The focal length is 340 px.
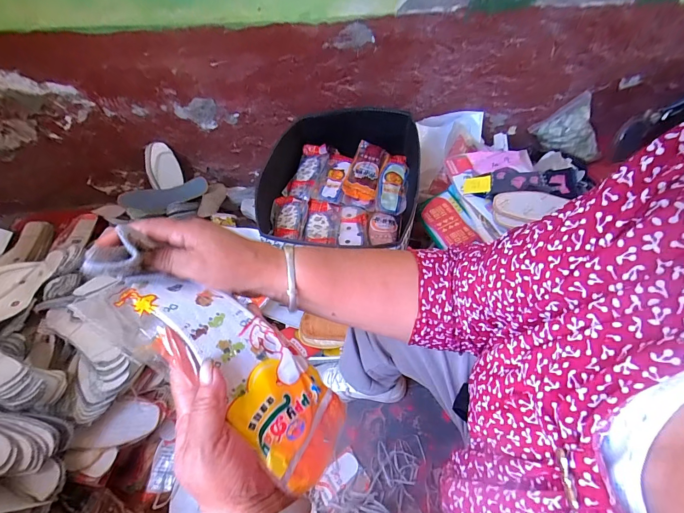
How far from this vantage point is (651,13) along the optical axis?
40.25 inches

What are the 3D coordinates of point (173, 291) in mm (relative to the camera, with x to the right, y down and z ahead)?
(-136, 28, 275)

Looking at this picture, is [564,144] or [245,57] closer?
[245,57]

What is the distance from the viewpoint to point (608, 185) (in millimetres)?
211

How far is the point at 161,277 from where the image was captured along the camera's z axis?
0.281m

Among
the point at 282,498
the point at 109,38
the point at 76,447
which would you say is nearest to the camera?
the point at 282,498

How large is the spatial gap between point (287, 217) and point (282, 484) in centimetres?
62.5

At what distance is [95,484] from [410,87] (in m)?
1.224

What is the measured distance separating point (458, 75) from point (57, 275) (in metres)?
1.221

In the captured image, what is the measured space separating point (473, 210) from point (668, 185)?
0.517 meters

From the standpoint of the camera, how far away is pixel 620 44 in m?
1.086

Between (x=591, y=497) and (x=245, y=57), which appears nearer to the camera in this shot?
(x=591, y=497)

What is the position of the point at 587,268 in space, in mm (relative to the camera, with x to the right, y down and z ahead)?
(153, 8, 212)

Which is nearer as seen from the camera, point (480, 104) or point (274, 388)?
point (274, 388)

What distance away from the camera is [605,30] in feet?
3.390

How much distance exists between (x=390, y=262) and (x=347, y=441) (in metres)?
0.559

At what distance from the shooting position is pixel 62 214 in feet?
3.793

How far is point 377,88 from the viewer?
1.058 m

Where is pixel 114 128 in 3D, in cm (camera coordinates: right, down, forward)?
(-67.0, -37.5, 100.3)

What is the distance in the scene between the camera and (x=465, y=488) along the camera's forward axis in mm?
273

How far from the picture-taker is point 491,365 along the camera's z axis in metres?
0.295

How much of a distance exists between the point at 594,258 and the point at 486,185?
1.688 feet

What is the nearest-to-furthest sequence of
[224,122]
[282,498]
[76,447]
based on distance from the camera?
[282,498] < [76,447] < [224,122]
